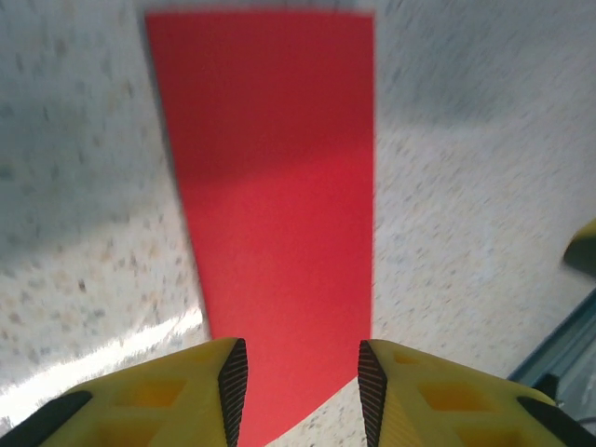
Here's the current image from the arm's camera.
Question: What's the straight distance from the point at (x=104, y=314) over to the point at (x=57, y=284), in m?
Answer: ~0.019 metres

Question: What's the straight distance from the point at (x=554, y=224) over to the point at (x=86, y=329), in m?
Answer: ~0.396 metres

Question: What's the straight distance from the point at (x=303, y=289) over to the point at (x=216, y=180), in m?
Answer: ~0.071 metres

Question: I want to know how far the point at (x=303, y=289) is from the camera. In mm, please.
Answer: ~179 millimetres

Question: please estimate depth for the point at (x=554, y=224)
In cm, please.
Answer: ~35.0 centimetres

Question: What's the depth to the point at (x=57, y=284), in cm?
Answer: ~11.8 centimetres

